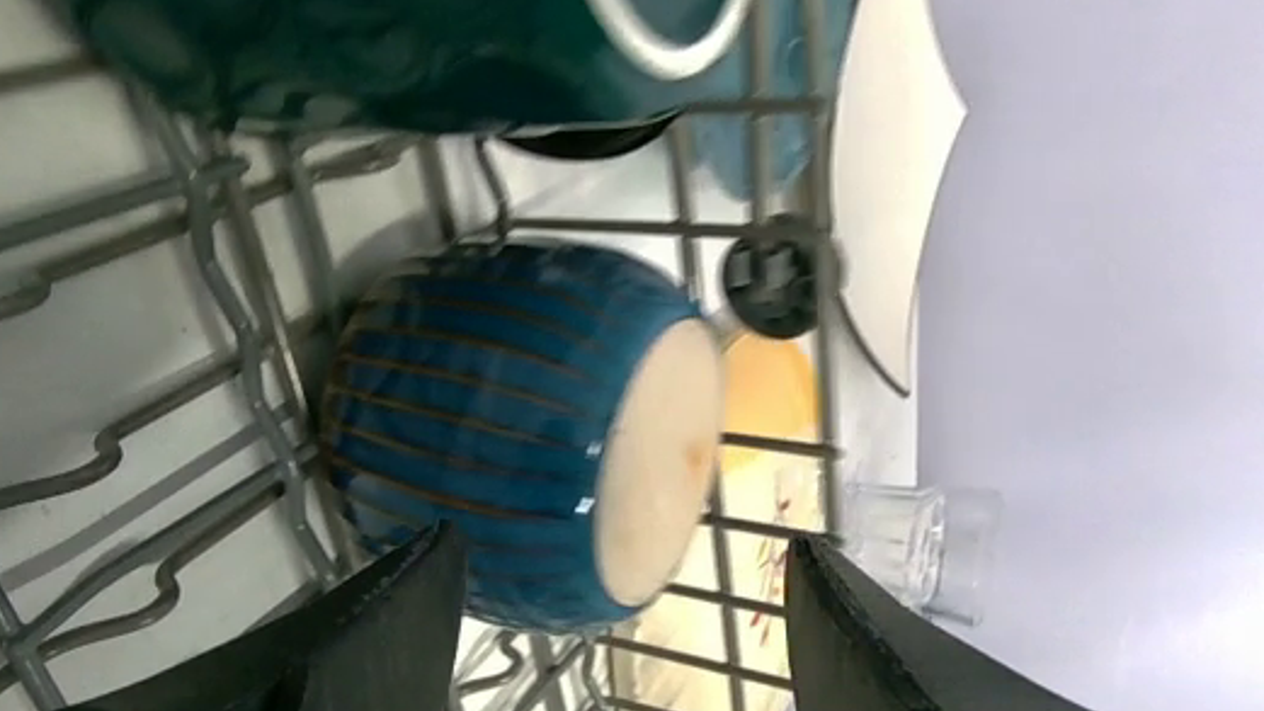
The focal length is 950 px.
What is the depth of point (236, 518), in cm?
19.4
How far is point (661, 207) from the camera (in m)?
0.331
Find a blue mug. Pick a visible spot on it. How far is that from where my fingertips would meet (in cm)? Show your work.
Where the fingertips would meet: pixel (620, 551), depth: about 14.9 cm
Blue mug: pixel (525, 394), depth: about 17.7 cm
Forward = object depth - fingertip depth = 17.7 - 14.9 = 2.8 cm
Right of the fingertips: about -1.9 cm
Down from the fingertips: about -2.6 cm
Distance = sqrt(forward^2 + right^2 + down^2) = sqrt(2.8^2 + (-1.9)^2 + (-2.6)^2) = 4.3 cm
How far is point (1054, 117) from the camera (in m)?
0.642
